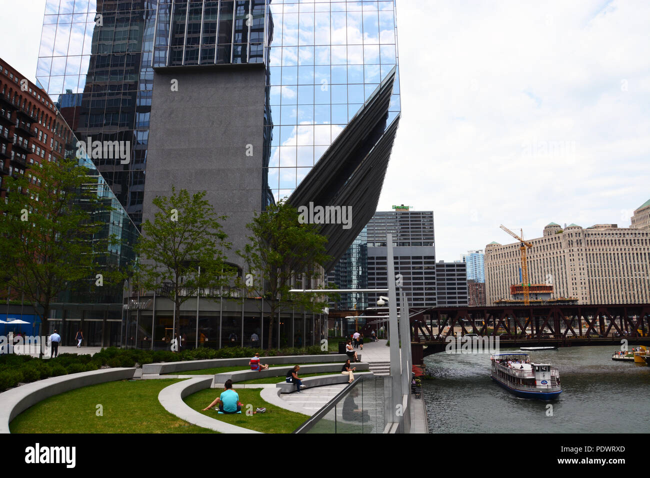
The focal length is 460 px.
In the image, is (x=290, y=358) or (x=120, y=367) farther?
(x=290, y=358)

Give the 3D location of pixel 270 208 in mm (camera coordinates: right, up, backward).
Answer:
(-3927, 2190, -33469)

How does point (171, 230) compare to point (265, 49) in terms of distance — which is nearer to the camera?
point (171, 230)

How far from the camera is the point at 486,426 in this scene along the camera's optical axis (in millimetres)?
32938

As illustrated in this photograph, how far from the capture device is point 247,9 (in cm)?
4609

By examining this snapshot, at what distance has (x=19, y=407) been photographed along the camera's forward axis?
1196 cm

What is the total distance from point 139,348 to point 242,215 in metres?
14.7

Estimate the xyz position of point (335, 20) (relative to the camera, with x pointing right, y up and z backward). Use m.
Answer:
(1.02, 21.67, -45.91)

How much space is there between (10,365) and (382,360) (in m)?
22.1

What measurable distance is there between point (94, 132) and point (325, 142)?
2354cm

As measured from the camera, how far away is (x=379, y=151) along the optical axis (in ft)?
167

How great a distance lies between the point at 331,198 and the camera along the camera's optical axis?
159ft

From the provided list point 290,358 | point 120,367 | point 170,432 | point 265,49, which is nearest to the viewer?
point 170,432

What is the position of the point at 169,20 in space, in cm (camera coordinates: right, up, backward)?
(-1560, 2198, -4647)

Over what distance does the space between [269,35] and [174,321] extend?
30041 millimetres

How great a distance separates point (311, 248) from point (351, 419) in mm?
25187

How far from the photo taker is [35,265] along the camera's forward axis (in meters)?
22.7

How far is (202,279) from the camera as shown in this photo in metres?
28.3

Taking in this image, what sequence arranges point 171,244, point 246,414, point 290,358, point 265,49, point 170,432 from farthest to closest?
point 265,49, point 171,244, point 290,358, point 246,414, point 170,432

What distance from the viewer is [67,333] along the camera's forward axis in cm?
4016

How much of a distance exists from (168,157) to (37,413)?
35.2m

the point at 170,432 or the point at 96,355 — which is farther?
the point at 96,355

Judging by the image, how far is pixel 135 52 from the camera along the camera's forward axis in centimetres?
4747
